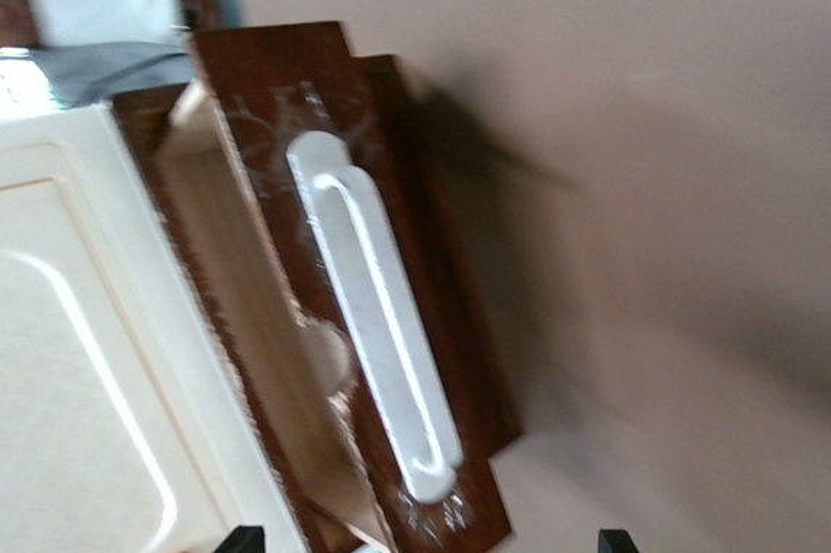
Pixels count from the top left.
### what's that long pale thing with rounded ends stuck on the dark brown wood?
it's a handle on the front of a drawer.

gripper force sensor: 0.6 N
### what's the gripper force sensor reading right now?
the gripper force sensor reads 0.6 N.

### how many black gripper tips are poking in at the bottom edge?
there are two black gripper tips at the bottom edge.

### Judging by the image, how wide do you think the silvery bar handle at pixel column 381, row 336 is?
roughly 37 mm

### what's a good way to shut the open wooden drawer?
push its front slowly and straight in, keeping the gripper clear of the gap as it closes.

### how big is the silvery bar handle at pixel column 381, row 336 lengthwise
roughly 215 mm

